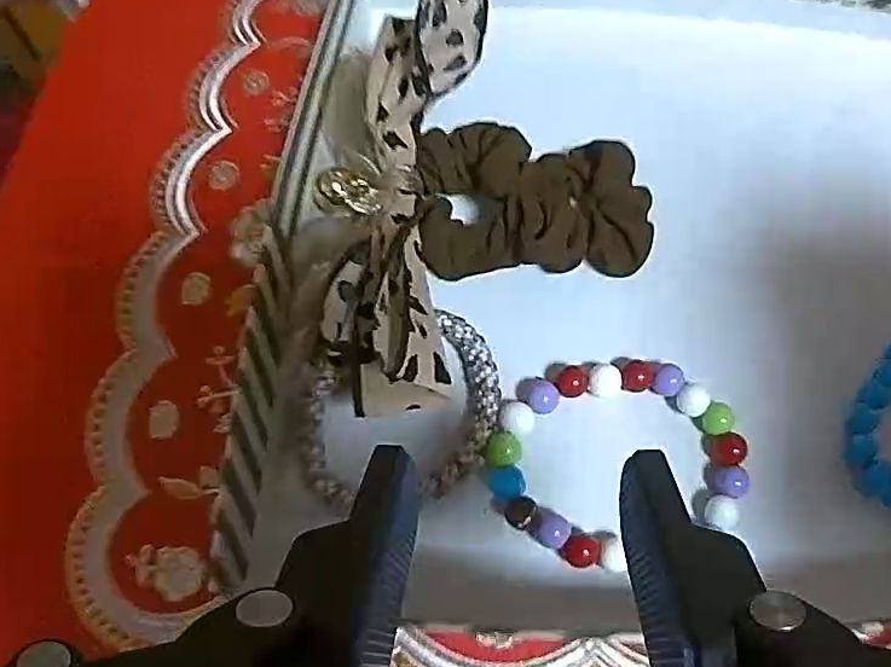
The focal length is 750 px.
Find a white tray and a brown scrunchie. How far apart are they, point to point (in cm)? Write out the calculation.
White tray: pixel (788, 97), depth ≈ 25.7 cm
Brown scrunchie: pixel (554, 212), depth ≈ 22.1 cm
Offset in the image plane ≈ 10.2 cm
Depth offset = 25.7 - 22.1 = 3.6 cm
Straight-line distance = √(offset in the image plane² + depth offset²) = √(10.2² + 3.6²) = 10.8 cm
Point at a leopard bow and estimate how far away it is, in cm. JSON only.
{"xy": [379, 320], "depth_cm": 18.2}
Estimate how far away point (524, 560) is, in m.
0.19
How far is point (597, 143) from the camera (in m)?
0.23
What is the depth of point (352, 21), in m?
0.25
